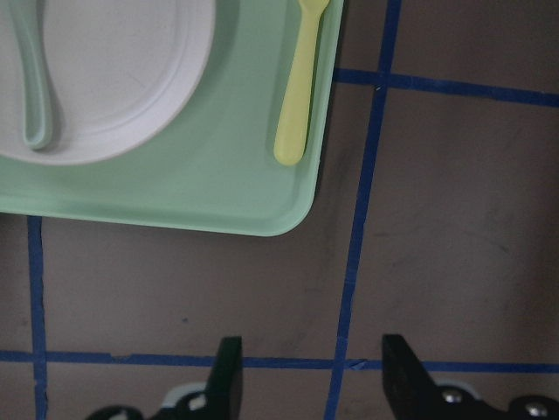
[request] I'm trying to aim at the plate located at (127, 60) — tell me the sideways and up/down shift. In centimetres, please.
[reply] 12 left and 15 up
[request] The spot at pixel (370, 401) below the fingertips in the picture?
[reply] yes
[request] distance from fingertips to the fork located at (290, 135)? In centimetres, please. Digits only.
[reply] 17
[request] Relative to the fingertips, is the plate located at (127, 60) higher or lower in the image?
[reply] higher
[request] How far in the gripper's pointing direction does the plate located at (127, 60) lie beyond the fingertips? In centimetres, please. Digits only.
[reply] 12
